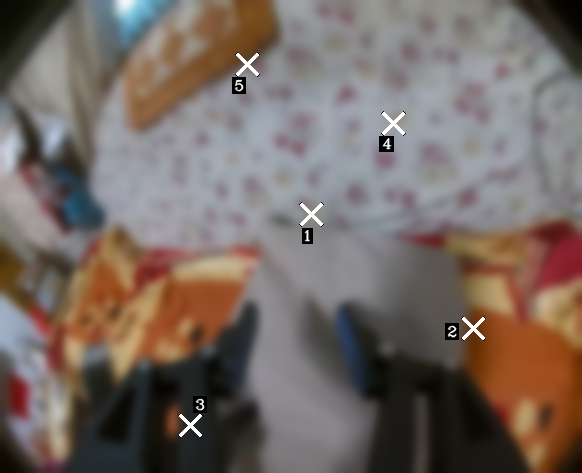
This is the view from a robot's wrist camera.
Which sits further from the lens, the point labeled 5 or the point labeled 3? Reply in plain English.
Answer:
My answer is the point labeled 5.
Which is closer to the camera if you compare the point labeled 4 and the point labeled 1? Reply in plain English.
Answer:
The point labeled 4 sits closer.
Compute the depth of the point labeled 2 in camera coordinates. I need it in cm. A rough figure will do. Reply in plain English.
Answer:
Roughly 17 centimetres.
